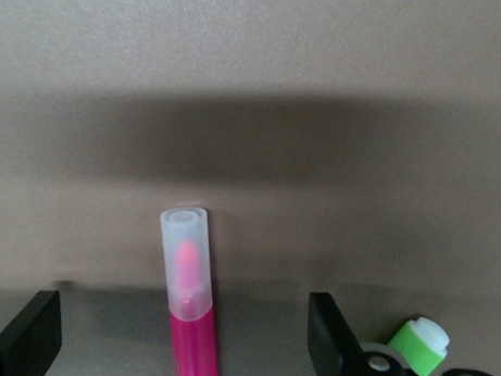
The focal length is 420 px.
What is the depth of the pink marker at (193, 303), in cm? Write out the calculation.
Actual size ~ 1.4 cm
Edges: (170, 305), (212, 302)
Apparent size = sqrt((212 - 170)**2 + (305 - 302)**2) = 42 px
Distance = focal length * actual size / apparent size = 420 * 1.4 / 42 = 14.0 cm
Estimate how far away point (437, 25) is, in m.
0.129
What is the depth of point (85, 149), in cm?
13.7
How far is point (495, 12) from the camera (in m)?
0.128
